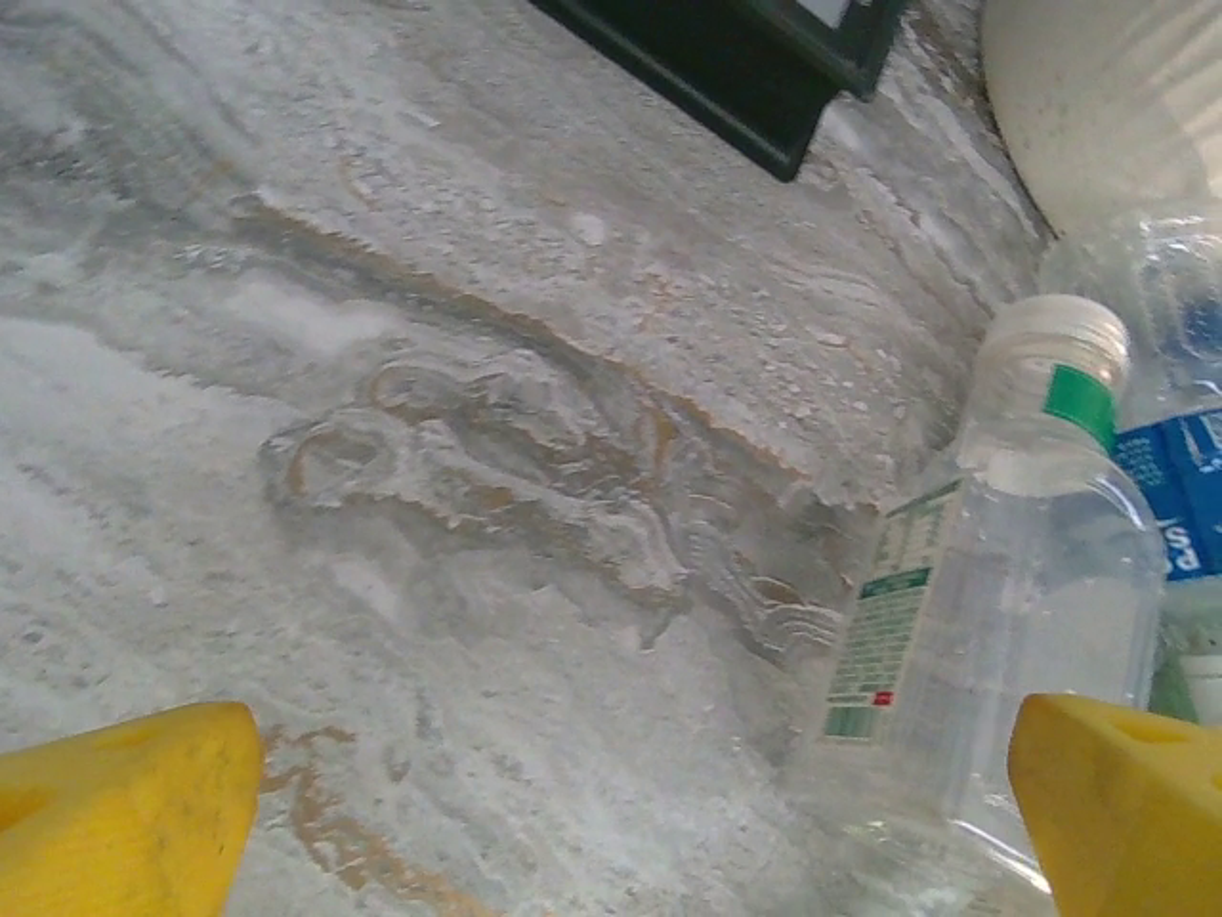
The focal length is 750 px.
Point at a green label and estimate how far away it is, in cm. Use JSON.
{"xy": [1079, 400], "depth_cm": 20.1}
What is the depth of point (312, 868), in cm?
14.6
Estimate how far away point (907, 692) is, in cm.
16.0
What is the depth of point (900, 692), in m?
0.160
